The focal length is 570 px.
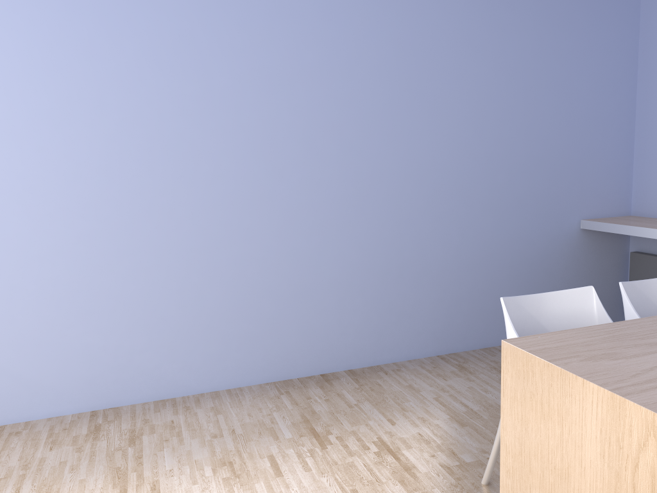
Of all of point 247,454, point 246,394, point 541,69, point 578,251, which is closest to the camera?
point 247,454

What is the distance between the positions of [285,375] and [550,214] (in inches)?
84.2

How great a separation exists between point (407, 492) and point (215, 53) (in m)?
2.40

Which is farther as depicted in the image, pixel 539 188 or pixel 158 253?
pixel 539 188

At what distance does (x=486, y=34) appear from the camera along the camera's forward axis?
363cm

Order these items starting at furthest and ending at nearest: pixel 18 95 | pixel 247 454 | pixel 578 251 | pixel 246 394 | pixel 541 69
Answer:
pixel 578 251, pixel 541 69, pixel 246 394, pixel 18 95, pixel 247 454

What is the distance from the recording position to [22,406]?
304 cm

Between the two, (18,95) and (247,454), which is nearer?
(247,454)

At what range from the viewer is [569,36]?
383 centimetres

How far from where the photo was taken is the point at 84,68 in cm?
292

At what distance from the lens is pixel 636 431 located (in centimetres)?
140

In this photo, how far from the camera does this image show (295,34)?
128 inches

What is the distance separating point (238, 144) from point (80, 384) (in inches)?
62.3

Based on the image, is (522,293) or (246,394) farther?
(522,293)

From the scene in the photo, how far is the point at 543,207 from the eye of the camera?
3.95m

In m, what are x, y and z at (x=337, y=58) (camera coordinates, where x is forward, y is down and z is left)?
(3.34, -1.10, -0.05)

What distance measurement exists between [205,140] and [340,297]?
1.24 meters

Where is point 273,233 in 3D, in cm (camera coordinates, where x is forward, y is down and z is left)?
(335, -7, 33)

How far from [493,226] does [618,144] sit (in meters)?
1.17

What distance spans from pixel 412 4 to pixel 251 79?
3.64ft

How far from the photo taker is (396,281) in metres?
3.66

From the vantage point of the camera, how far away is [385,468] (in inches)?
97.0

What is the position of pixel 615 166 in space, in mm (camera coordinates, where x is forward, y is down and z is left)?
(4104, -576, -2071)
